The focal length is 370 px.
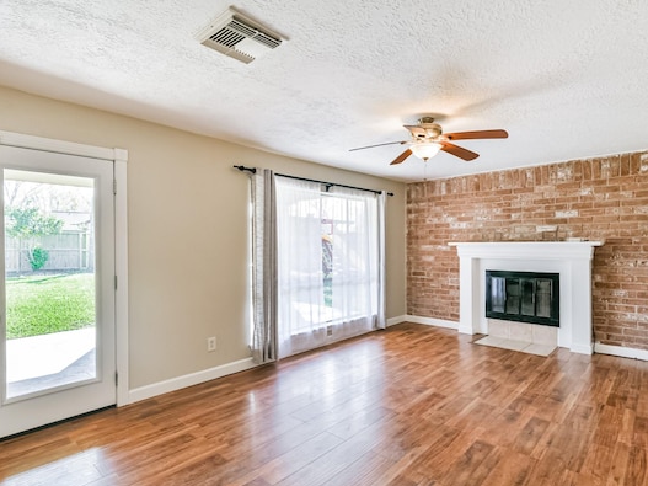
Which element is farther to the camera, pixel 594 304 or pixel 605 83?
pixel 594 304

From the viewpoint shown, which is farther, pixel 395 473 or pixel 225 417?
pixel 225 417

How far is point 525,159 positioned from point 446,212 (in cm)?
151

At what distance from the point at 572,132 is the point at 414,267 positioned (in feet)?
10.8

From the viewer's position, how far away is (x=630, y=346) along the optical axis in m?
4.25

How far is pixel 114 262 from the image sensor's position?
3105mm

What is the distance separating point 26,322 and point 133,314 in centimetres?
72

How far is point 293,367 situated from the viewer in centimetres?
410

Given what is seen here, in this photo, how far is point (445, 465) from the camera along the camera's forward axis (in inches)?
88.0

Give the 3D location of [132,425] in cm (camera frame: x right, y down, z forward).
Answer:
(-144, 137, 282)

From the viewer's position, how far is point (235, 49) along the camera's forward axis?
80.3 inches

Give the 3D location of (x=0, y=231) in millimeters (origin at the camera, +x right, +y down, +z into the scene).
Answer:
(-2215, -76, 2594)

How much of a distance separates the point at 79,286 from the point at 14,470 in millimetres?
1229

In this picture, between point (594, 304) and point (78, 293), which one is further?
point (594, 304)

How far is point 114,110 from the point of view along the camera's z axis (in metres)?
3.06

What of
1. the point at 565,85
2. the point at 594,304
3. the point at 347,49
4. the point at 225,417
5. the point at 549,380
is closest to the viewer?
the point at 347,49

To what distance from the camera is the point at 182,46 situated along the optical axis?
2.06 metres

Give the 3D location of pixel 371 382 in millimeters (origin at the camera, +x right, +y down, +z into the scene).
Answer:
(475, 1363, 3612)

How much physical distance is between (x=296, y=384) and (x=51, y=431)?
192 centimetres

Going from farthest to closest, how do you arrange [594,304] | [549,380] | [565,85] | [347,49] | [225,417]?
[594,304], [549,380], [225,417], [565,85], [347,49]

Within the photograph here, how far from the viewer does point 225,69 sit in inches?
91.5

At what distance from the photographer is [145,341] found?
10.8 feet

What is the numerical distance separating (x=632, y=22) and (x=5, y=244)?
394 centimetres
